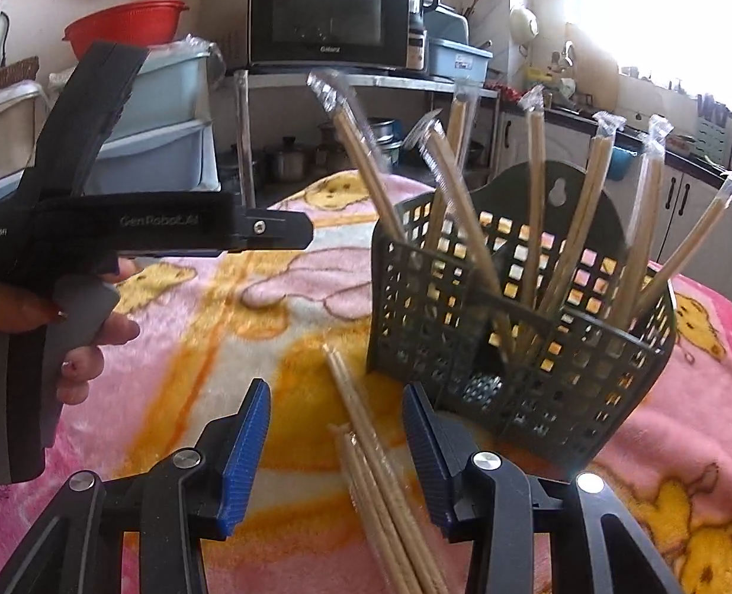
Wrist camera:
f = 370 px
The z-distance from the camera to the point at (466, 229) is 0.170 m.
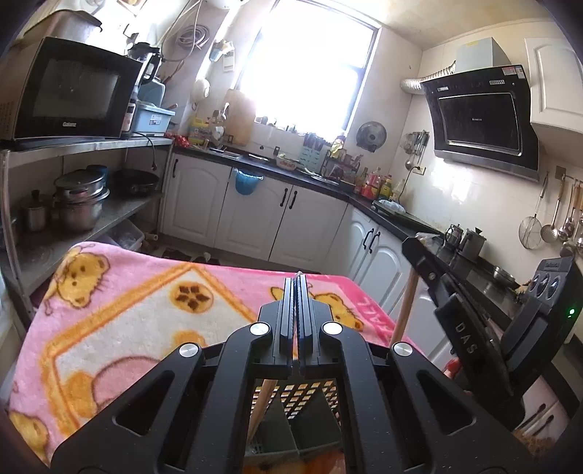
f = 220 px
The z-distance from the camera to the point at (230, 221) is 1.486 m.
